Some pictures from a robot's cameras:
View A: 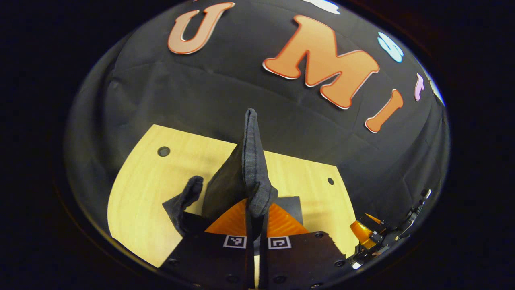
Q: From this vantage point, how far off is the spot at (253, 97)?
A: 42 cm
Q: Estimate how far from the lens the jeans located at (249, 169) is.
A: 13 cm
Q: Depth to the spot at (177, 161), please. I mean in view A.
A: 46 cm
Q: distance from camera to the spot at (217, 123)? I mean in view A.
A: 55 cm
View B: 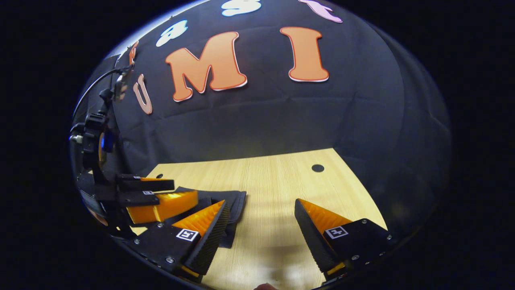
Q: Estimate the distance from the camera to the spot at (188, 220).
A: 9 cm
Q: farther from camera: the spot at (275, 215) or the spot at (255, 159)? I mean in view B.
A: The spot at (255, 159)
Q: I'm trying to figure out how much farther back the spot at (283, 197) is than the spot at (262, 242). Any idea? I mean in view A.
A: 45 cm
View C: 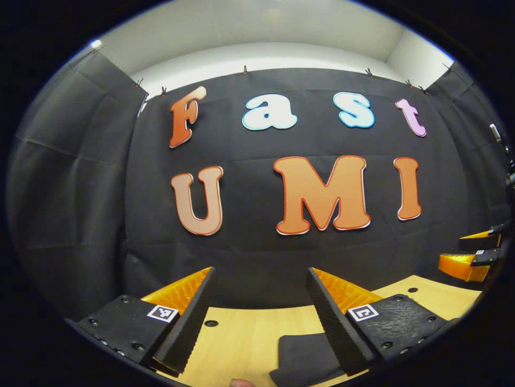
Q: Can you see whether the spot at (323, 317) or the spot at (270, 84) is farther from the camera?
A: The spot at (270, 84)
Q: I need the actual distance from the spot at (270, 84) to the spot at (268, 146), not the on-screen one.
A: 42 cm
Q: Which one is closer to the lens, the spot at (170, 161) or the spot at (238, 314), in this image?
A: The spot at (238, 314)
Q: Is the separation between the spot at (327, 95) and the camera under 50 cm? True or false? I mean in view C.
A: False
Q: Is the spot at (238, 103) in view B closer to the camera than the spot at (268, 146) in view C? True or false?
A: True
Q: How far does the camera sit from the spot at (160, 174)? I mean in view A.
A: 39 cm
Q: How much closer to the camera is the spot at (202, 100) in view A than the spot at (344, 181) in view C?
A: 15 cm
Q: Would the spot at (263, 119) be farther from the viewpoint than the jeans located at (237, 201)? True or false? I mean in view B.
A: True
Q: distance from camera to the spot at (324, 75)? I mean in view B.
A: 38 cm
